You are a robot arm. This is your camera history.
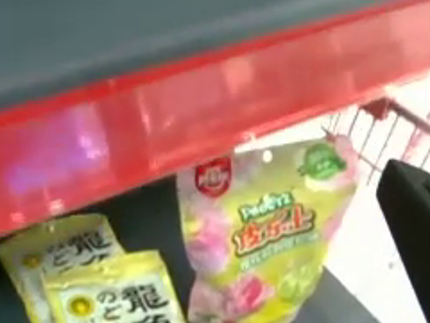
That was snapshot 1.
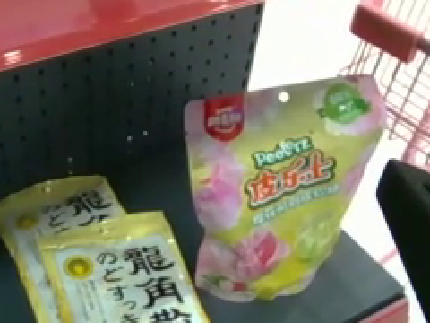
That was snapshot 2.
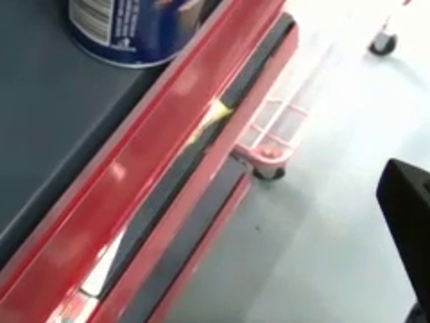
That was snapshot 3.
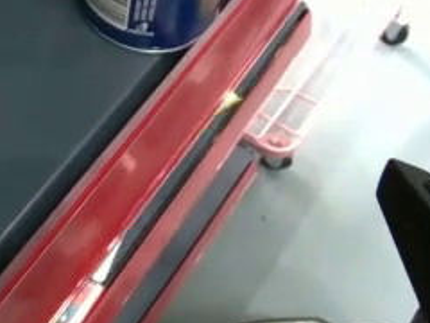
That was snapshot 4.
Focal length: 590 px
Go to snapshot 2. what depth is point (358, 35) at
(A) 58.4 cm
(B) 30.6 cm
(A)
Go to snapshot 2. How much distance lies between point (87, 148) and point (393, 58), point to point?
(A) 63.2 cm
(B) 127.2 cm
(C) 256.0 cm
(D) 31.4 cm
(D)
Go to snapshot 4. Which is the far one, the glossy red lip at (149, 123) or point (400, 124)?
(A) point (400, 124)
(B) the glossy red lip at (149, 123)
(A)
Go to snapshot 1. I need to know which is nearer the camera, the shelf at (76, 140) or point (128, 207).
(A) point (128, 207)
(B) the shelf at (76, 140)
(B)
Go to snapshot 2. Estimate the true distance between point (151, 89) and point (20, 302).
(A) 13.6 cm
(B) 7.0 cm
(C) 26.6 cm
(C)
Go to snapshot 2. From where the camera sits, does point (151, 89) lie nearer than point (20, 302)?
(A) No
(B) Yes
(A)
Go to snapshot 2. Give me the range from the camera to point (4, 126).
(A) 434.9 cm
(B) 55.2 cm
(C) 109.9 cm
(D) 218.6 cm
(B)
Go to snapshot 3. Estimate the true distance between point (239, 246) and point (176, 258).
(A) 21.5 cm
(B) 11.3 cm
(A)
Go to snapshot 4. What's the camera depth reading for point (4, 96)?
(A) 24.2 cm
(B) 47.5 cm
(A)
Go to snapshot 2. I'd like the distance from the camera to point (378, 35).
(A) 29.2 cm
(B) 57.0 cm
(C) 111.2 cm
(B)
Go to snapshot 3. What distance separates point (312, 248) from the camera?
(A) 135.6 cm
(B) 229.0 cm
(A)
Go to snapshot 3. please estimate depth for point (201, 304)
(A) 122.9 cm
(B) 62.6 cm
(A)
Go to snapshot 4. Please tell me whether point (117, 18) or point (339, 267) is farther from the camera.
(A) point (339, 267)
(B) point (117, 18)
(A)
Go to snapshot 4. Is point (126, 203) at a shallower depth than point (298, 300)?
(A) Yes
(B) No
(A)
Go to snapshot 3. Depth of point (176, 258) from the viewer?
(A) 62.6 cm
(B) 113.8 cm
(B)
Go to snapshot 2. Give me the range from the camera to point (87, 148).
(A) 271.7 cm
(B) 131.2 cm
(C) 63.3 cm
(C)
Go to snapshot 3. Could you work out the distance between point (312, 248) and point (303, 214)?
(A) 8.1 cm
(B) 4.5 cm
(A)
